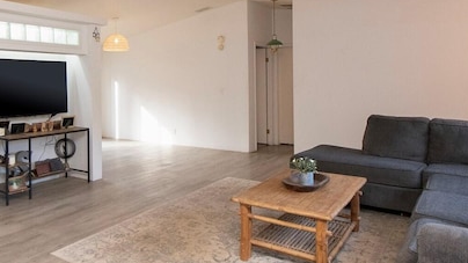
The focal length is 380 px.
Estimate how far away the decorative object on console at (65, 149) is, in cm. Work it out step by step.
Endpoints: (54, 148), (76, 148)
True size ≈ 30.3 cm
Size in the image = 76 - 54 = 22 px
Depth = focal length · true size / size in the image = 380 · 30.3 / 22 = 523.4 cm
